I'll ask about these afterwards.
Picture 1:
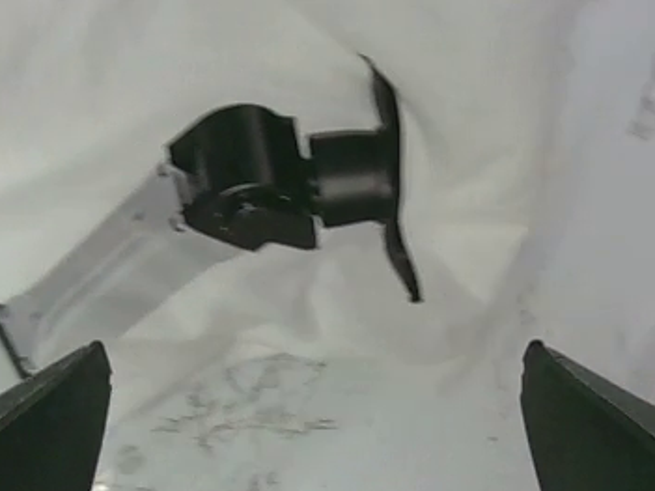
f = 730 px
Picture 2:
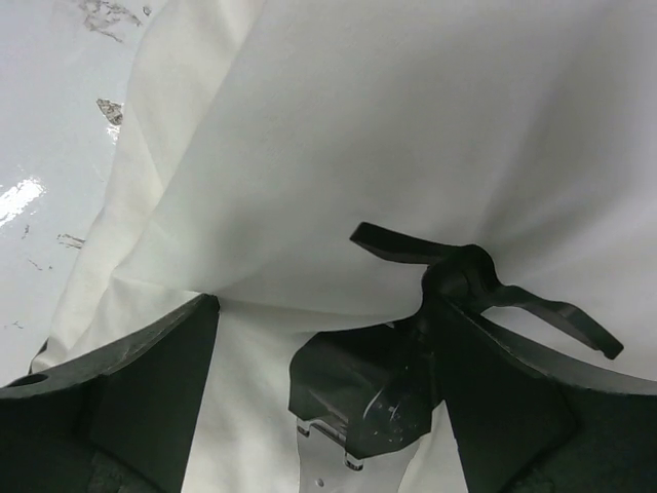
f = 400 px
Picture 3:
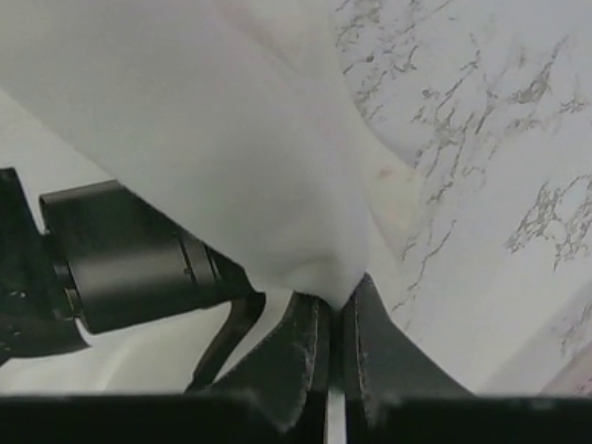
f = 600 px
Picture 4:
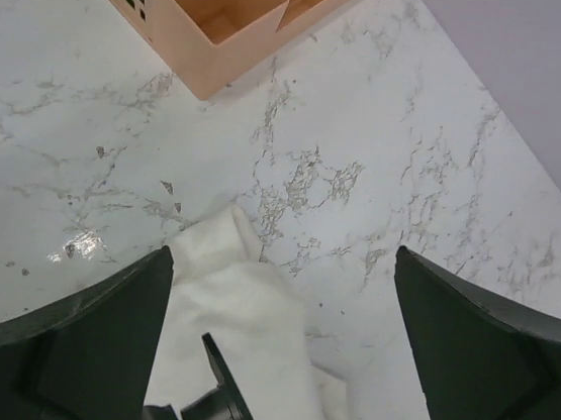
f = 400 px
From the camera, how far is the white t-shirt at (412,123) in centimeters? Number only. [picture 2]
12.7
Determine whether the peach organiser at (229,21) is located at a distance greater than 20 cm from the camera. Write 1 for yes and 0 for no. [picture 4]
1
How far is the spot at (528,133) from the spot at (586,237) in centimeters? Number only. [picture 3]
10.0
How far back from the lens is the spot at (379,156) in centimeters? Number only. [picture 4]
41.8
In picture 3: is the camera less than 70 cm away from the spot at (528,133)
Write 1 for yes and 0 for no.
1
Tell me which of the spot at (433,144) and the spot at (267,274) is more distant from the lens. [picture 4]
spot at (433,144)
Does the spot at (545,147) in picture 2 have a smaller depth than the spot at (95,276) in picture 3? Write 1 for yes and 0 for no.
1
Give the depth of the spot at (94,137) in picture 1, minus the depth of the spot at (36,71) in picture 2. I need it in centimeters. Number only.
14.9
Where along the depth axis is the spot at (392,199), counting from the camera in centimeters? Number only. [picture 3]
30.6
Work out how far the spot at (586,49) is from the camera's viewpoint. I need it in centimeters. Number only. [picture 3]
33.4
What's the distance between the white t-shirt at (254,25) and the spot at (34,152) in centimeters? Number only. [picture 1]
10.6
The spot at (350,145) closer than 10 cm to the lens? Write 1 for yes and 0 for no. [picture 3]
0
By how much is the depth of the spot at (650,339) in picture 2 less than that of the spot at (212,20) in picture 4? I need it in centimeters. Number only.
23.0
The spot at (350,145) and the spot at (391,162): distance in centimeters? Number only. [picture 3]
2.9
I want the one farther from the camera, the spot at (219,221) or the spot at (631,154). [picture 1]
spot at (631,154)
